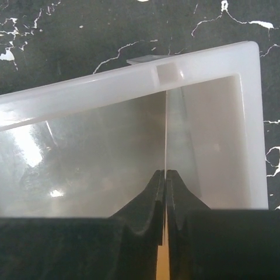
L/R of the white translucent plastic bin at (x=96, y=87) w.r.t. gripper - Left.
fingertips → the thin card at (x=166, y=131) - 3.6 cm.
